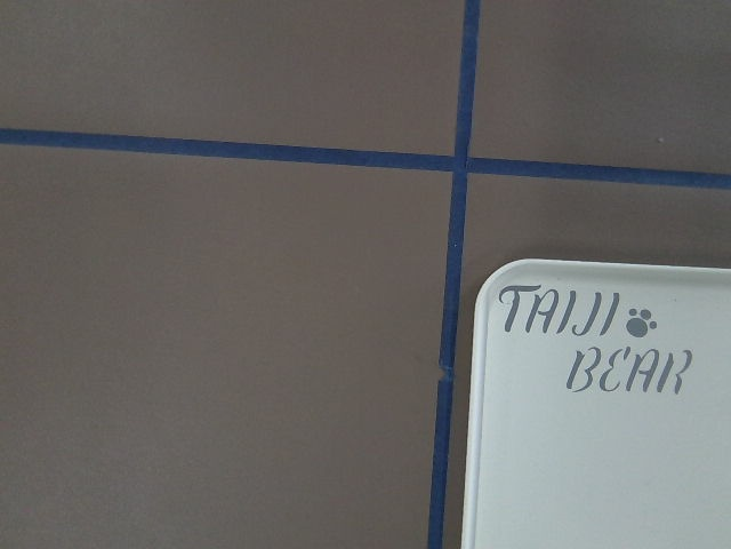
Less than 70 cm between the lens and the off-white bear-print plate at <594, 459>? True or false? Answer: True
How far is it from the off-white bear-print plate at <594, 459> over to the spot at <569, 286>? (Unit: centimeters) Number only. Answer: 11.6
Work out how far the spot at <238, 307> is from the camera's viewpoint. (Unit: centimeters) Number only. Answer: 34.7
Where along the depth axis is the spot at <404, 284>, counting from the camera? (Unit: centimeters) Number only. Answer: 34.6
